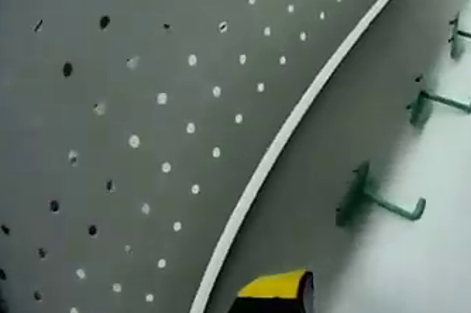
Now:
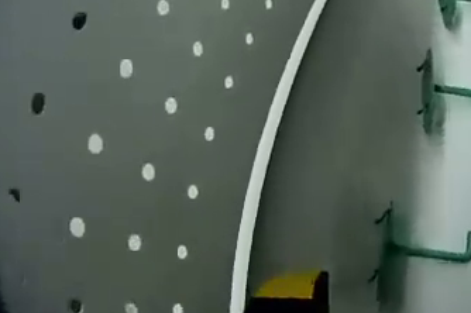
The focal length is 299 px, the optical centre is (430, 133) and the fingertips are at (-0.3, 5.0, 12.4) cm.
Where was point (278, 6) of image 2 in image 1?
[310, 38]
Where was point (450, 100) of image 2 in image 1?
[436, 106]
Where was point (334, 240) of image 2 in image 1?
[322, 179]
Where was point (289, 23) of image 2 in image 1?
[318, 52]
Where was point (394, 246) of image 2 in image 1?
[363, 192]
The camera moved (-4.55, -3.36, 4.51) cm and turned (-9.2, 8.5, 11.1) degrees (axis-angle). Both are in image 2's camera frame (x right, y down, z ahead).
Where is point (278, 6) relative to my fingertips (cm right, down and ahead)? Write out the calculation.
Same point in image 1: (310, 38)
Lens distortion: too large to triangulate
Depth ~ 14.5 cm
Right of the camera ~ -8.8 cm
Down from the camera ~ -7.3 cm
Offset = (right, down, depth) - fingertips = (-8.8, -7.3, 14.5) - (-0.3, 5.0, 12.4) = (-8.5, -12.3, 2.1) cm
Would the fingertips close on that exact spot? no
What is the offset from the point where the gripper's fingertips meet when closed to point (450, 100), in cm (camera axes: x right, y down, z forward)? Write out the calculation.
Same point in image 1: (436, 106)
Lens distortion: small
Corrected for the turn = (436, 106) rotated by (9.2, -8.5, -11.1) degrees = (381, 60)
Shift in x = 381 - 450 = -69 px
Pixels from centre = 381 - 430 = -49 px
Depth = (focal length * move right - pixels from centre * move ahead) / shift = (299 * (-4.55) - (-49) * 4.51) / (-69) = (-1360.45 - (-220.99)) / (-69) = -1139.46 / (-69) = 16.5 cm
Right of the camera = (x - centre x) * depth / focal length = (450 - 430) * 16.5 / 299 = 1.1 cm
Down from the camera = (y - centre y) * depth / focal length = (100 - 133) * 16.5 / 299 = -1.8 cm
Offset = (right, down, depth) - fingertips = (1.1, -1.8, 16.5) - (-0.3, 5.0, 12.4) = (1.4, -6.8, 4.1) cm
Would the fingertips close on that exact spot? no
